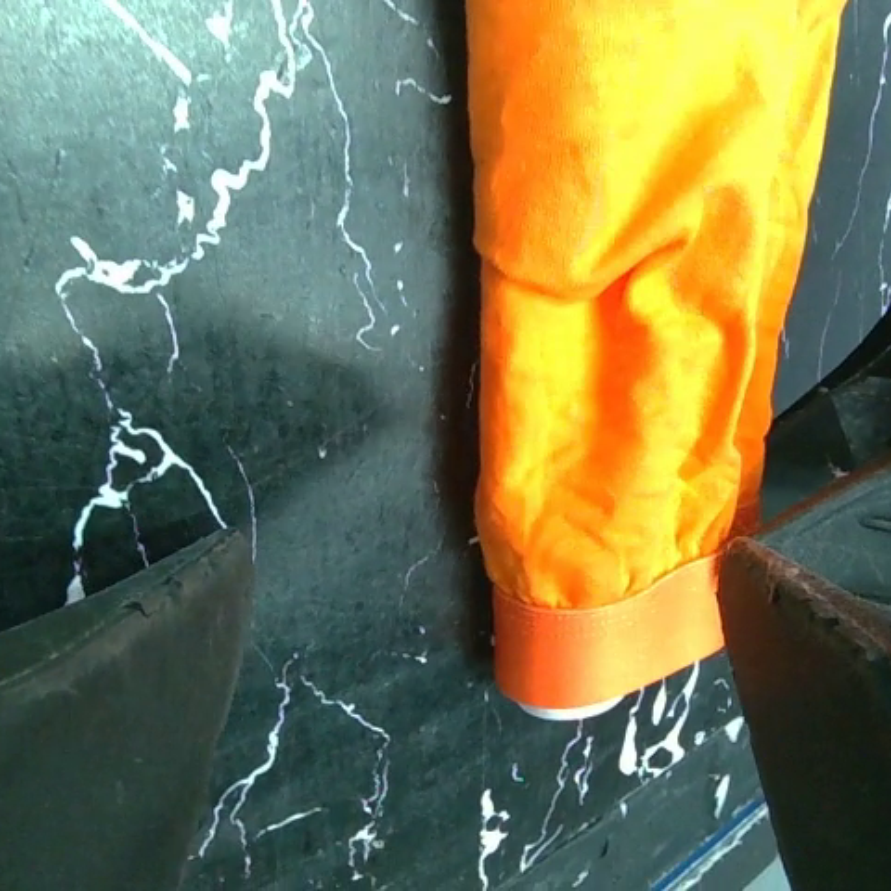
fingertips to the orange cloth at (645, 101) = 9.0 cm
